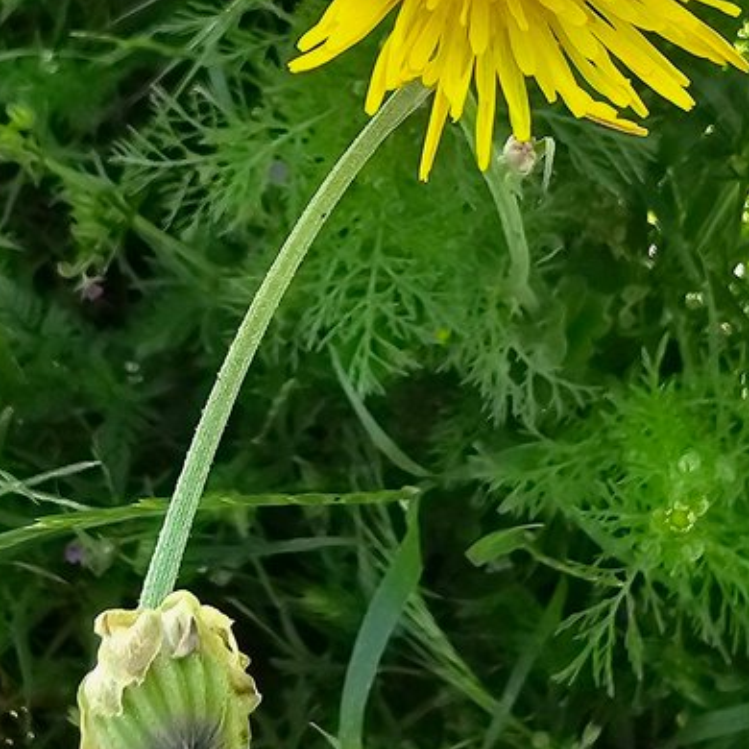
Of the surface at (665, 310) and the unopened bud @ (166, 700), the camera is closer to the unopened bud @ (166, 700).
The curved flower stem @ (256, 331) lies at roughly 7.0 inches from the camera.
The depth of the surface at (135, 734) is 7.3 inches.
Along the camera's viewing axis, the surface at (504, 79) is 7.8 inches out.
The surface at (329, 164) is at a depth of 10.5 inches.
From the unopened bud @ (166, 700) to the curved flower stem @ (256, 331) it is 1.4 inches.
